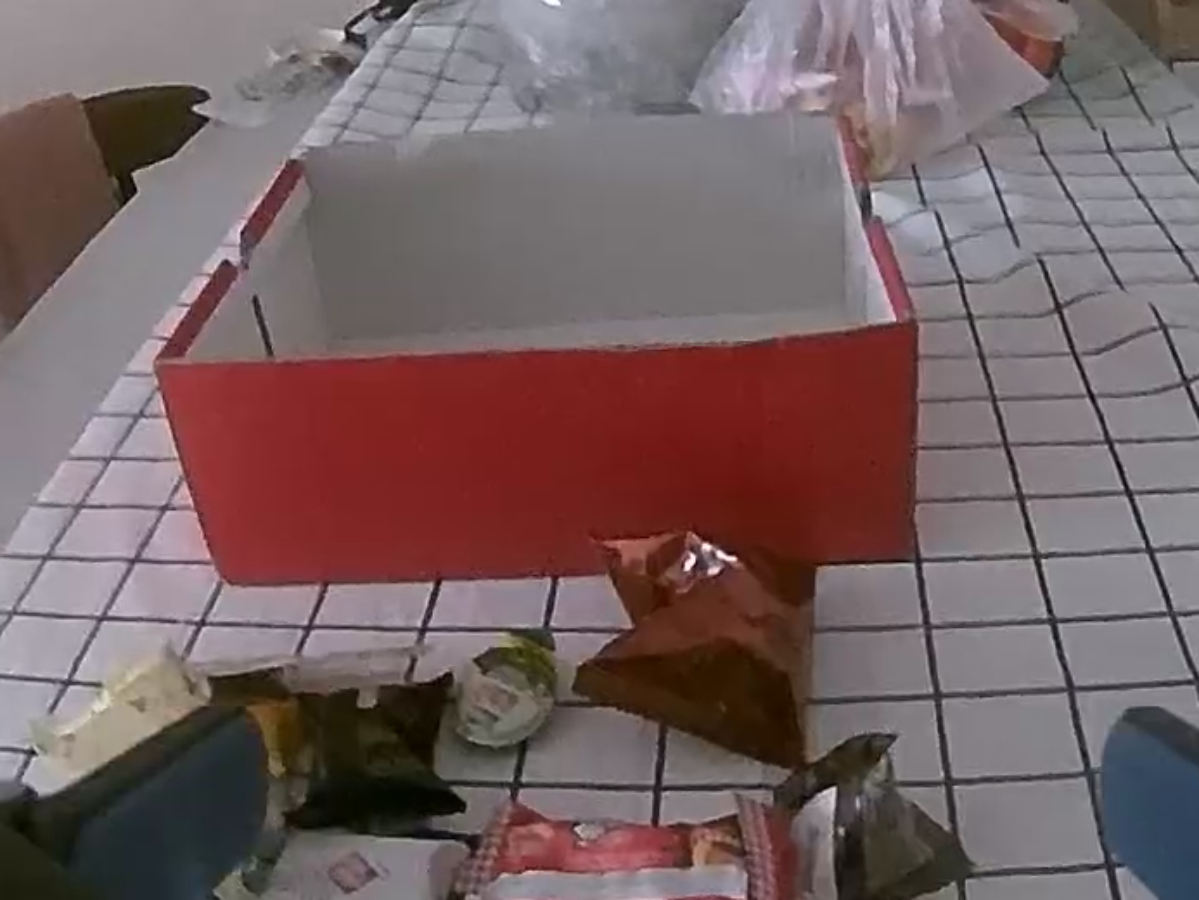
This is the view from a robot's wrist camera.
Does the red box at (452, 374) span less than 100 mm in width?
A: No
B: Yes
A

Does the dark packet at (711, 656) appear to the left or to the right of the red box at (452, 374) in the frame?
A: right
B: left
A

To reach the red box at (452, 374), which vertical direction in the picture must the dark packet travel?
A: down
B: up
B

